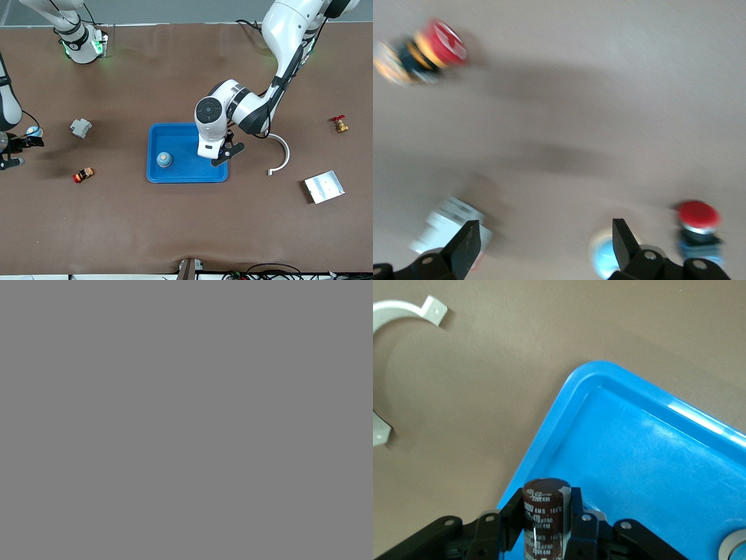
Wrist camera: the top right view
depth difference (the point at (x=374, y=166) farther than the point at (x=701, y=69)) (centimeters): 7.7
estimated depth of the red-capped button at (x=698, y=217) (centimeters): 23.2
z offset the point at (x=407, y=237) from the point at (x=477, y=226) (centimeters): 17.4
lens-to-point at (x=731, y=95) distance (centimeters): 21.6
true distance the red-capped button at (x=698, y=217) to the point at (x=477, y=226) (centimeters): 21.6
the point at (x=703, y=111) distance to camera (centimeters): 22.4
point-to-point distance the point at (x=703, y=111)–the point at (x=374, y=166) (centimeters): 39.3
